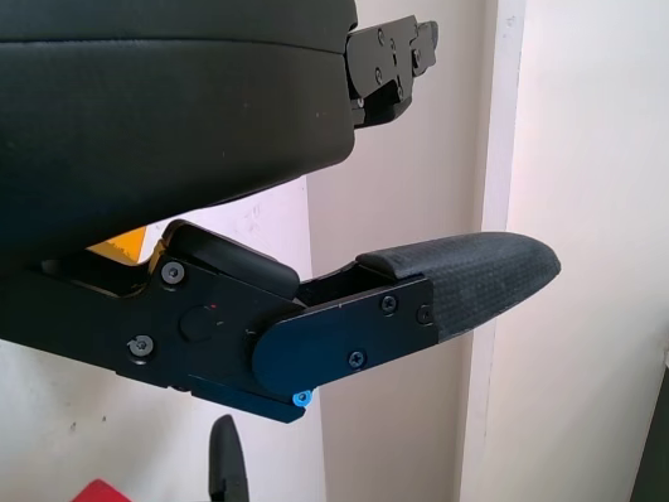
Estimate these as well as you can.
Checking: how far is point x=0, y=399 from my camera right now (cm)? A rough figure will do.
About 21 cm from the camera.

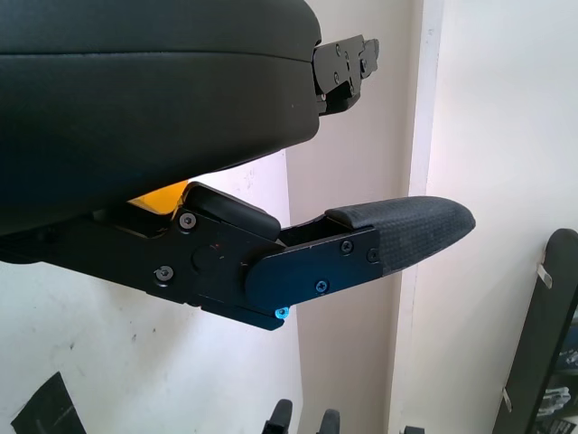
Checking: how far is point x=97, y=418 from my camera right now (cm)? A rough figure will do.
About 23 cm from the camera.

